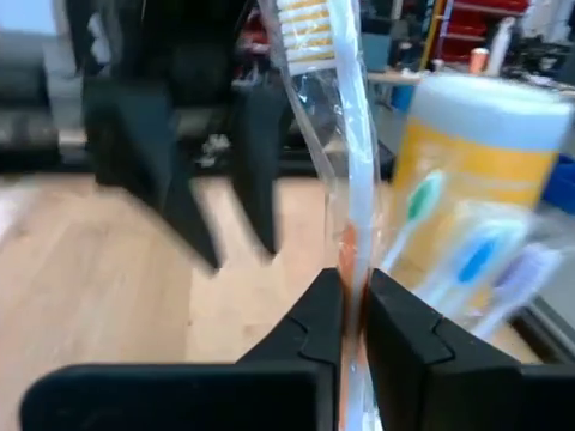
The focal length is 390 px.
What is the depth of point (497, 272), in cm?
17.2
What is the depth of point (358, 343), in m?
0.100
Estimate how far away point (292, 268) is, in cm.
41.1
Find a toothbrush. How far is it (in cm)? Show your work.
Pixel: (530, 271)
Edges: (499, 278), (527, 302)
Size in pixels = √((527 − 499)² + (302 − 278)²) = 37 px
Physical size ≈ 1.7 cm
Distance = focal length × physical size / size in pixels = 390 × 1.7 / 37 = 17.9 cm
